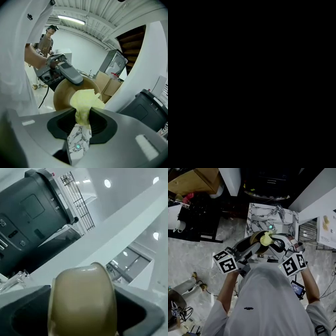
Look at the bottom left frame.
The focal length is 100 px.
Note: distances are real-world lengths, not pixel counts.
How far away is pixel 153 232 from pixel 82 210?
4345 mm

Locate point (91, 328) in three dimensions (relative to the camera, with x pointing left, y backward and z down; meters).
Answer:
(-0.008, -0.090, 0.076)

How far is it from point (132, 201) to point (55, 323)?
1169mm

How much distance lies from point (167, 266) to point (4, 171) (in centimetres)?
343.4

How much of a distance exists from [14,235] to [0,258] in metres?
0.250

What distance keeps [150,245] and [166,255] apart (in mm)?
3937

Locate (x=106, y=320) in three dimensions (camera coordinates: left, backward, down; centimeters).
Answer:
(-2.2, -9.1, 6.7)

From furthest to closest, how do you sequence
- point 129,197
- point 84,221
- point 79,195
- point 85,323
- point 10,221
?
point 84,221
point 79,195
point 129,197
point 10,221
point 85,323

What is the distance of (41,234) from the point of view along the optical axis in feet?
2.654

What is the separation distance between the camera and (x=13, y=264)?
0.826m

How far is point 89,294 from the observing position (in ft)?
0.331

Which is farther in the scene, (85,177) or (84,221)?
(84,221)

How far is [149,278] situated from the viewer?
456.7 cm

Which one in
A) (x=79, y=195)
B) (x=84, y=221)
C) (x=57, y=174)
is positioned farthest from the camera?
(x=84, y=221)

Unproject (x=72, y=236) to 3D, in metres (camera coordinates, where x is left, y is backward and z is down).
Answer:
(0.133, -1.164, -0.188)

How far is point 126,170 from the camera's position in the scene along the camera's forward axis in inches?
132.45

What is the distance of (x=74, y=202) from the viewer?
18.515ft

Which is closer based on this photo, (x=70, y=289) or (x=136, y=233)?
(x=70, y=289)

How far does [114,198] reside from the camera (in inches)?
193.83

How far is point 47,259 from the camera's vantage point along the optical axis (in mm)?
1050

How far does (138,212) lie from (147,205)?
0.484 ft

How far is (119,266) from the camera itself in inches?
254.48

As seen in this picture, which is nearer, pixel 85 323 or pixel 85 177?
pixel 85 323
